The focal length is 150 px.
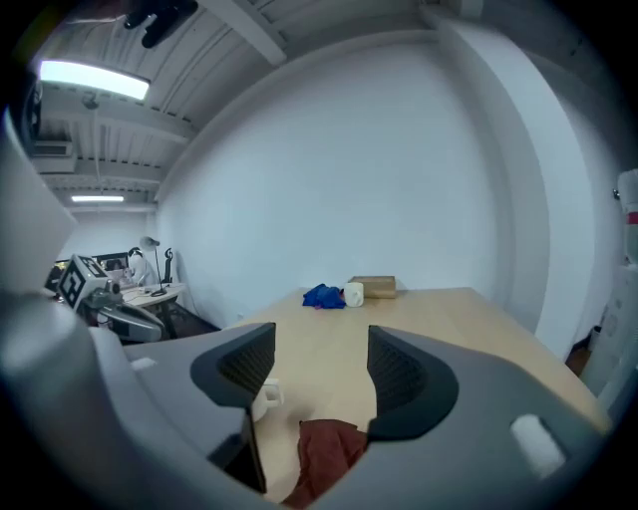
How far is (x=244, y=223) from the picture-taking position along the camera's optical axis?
1091 millimetres

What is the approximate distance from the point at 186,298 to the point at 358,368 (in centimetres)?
271.3

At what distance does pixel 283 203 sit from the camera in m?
0.908

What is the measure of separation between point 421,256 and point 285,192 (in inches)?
32.72

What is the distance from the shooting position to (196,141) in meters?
1.290

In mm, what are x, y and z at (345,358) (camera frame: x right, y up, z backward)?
(60, -254, -316)

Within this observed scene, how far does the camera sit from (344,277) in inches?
31.47

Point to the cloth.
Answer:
(324, 449)

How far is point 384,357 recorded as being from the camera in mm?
67

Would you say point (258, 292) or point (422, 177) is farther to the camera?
point (258, 292)

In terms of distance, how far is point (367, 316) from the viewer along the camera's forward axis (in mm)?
505

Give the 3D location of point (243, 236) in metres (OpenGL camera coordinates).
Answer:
(-0.616, 0.130, -1.132)

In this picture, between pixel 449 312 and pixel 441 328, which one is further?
pixel 449 312

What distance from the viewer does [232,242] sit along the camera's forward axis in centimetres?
121.2

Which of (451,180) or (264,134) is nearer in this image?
(451,180)

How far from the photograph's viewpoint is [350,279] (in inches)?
30.52

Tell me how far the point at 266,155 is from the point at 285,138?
17.8 centimetres

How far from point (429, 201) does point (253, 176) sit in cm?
110.1
